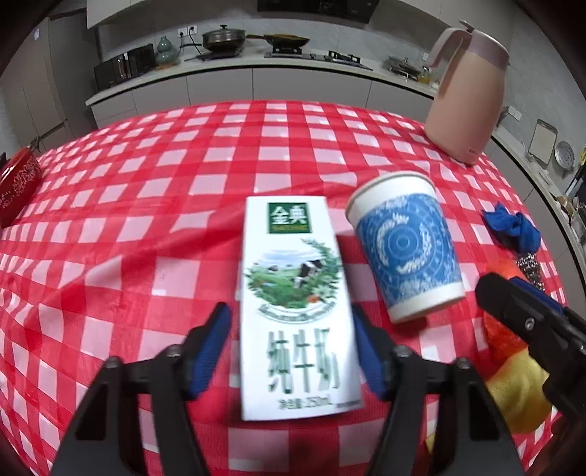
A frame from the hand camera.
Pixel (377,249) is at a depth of 12.7 cm.
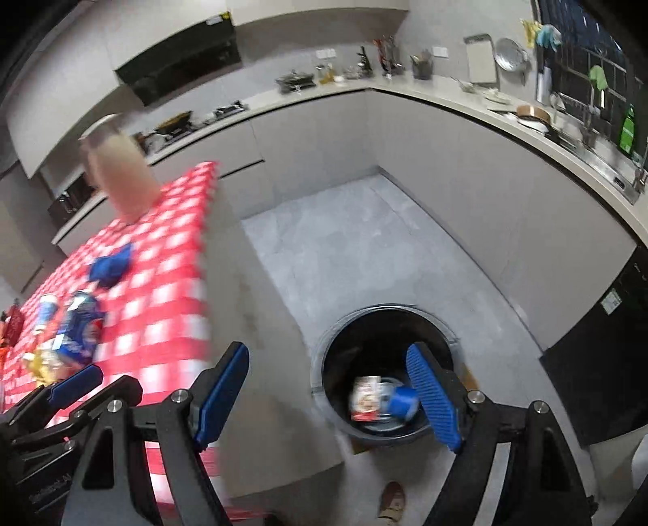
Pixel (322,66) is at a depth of 147.4 cm.
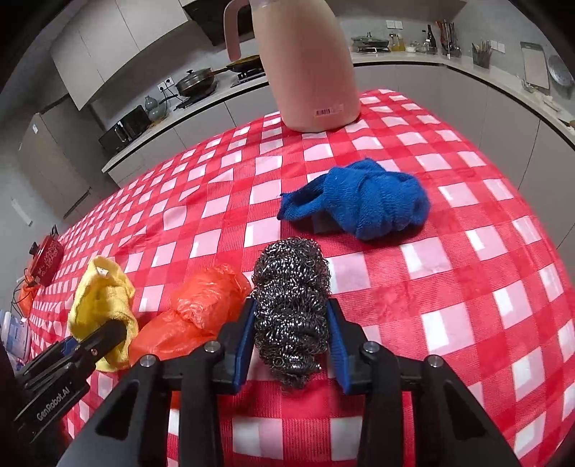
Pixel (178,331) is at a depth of 10.6 cm.
